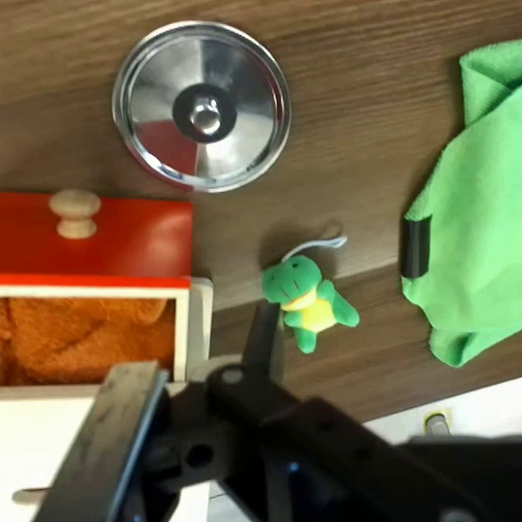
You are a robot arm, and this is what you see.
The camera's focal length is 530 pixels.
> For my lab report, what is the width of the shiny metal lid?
My estimate is 9.4 cm.
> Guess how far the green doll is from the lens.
Depth: 35.3 cm.
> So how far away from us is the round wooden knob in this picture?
That's 25.6 cm.
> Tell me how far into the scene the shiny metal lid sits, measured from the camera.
About 29.0 cm from the camera.
